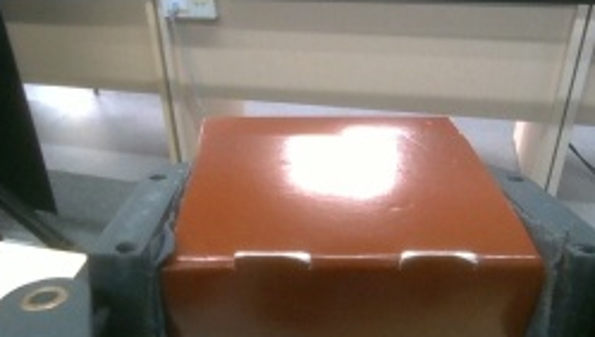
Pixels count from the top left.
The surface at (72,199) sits 177 cm from the camera.
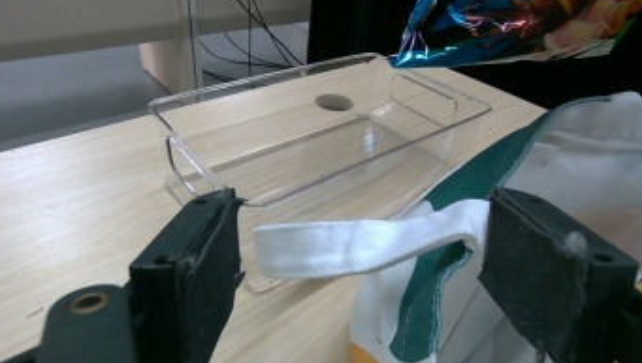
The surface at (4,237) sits 30 cm from the camera.
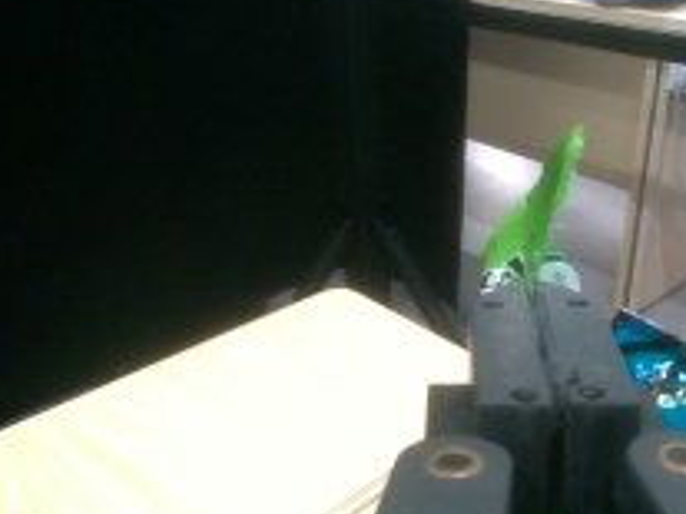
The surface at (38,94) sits 122 cm from the camera.
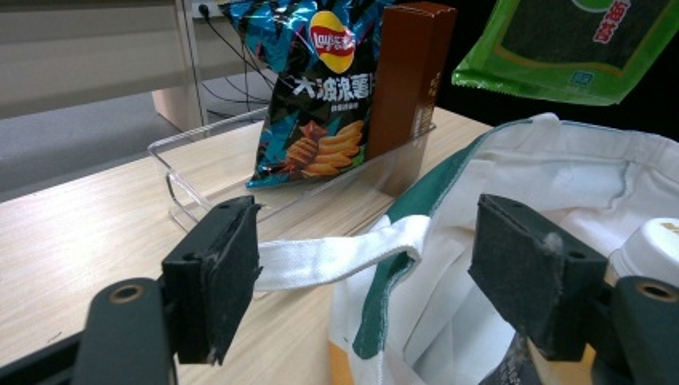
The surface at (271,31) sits 30 cm from the camera.
